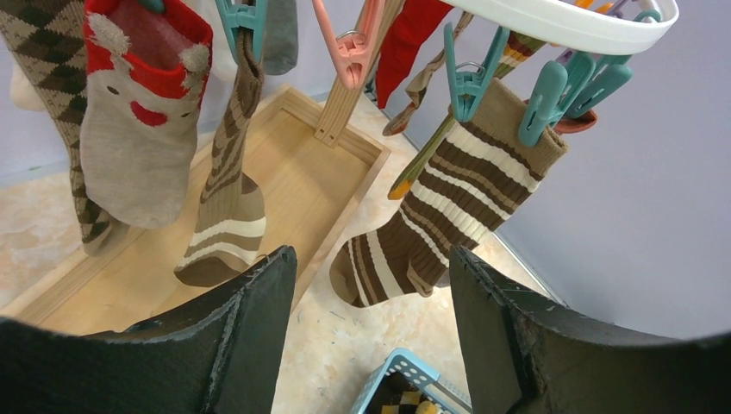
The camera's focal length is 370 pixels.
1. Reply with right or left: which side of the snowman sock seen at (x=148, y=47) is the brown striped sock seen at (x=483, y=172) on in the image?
Right
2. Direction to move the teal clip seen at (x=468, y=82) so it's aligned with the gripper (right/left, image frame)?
Left
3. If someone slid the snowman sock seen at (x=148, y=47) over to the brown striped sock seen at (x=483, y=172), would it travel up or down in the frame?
Down
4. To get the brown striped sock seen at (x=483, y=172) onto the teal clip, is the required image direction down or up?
Up
